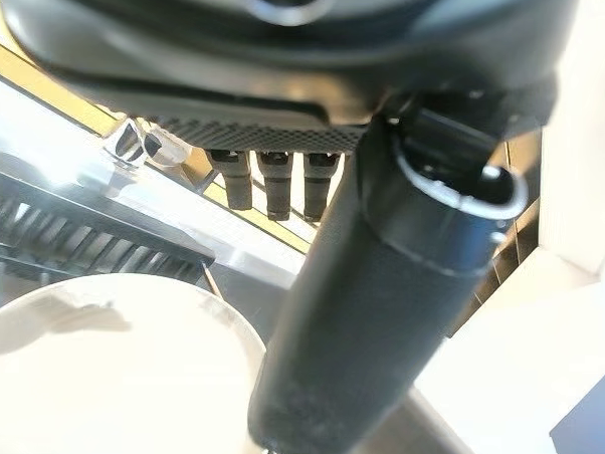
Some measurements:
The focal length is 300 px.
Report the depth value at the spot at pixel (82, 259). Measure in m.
0.31m

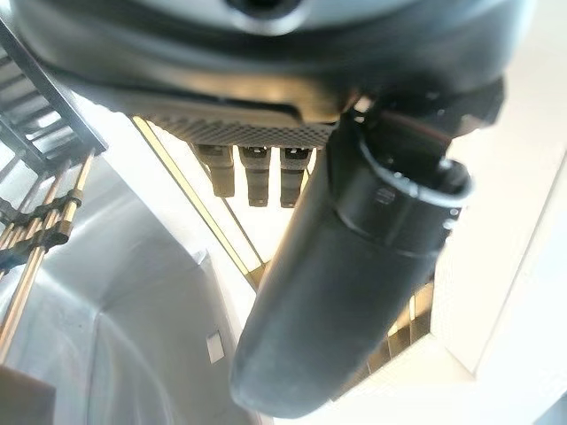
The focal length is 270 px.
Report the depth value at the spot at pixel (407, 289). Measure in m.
0.06m

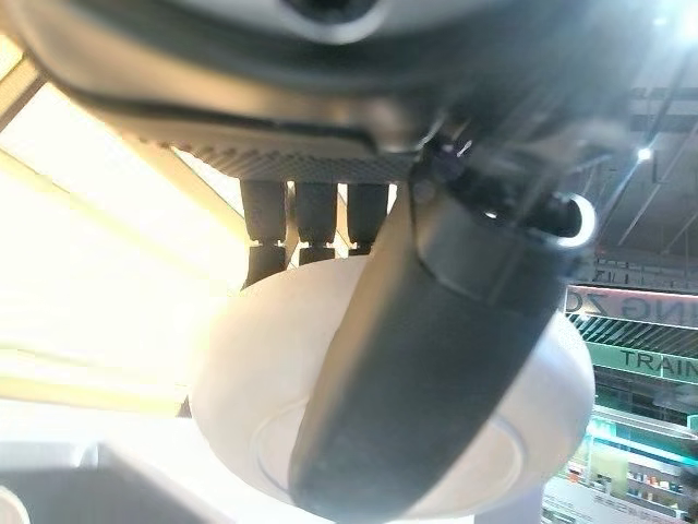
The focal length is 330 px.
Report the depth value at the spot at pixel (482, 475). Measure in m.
0.11m

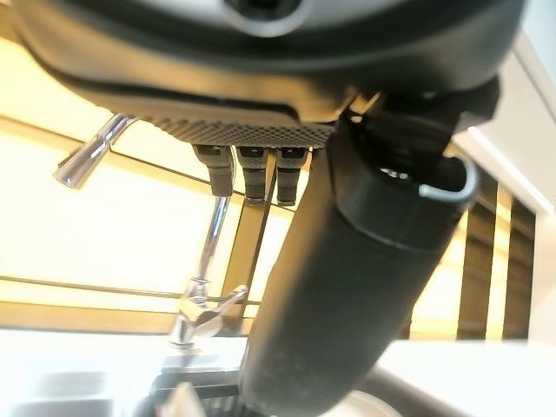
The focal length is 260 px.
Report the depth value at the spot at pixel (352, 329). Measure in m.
0.07m

